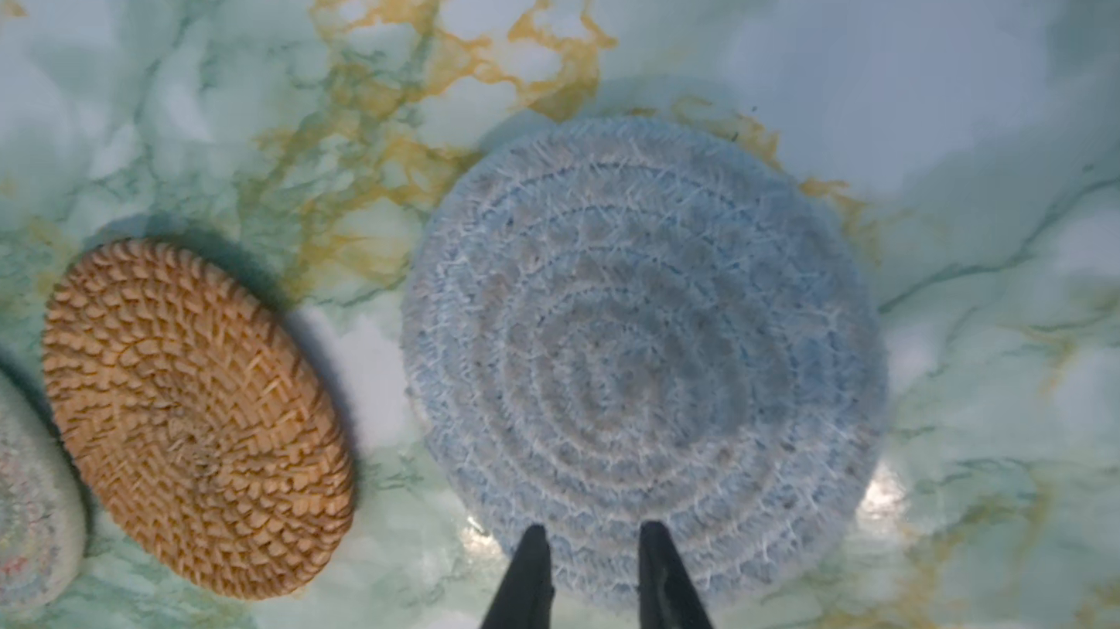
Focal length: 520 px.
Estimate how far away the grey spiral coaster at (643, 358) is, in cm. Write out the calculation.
Real size ≈ 10.3 cm
Edge pixels: (405, 363), (886, 363)
Size in the image = 886 − 405 = 481 px
Distance = focal length × real size / size in the image = 520 × 10.3 / 481 = 11.1 cm
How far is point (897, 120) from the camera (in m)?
0.091
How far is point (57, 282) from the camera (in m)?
0.155
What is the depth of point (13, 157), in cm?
14.6
